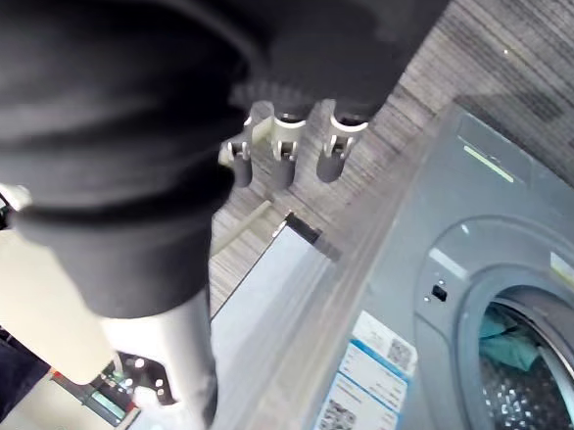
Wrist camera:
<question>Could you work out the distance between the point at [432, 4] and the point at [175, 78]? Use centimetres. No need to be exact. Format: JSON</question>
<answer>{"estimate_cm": 5}</answer>
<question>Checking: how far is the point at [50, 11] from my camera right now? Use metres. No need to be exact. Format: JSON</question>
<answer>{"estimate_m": 0.04}</answer>
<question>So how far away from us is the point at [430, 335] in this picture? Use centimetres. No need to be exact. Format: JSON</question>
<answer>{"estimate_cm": 33}</answer>
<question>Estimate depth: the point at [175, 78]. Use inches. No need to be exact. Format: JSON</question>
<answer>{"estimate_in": 2}</answer>
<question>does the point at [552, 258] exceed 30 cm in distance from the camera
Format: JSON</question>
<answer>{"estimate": true}</answer>
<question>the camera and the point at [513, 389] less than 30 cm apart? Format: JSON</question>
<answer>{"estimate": false}</answer>
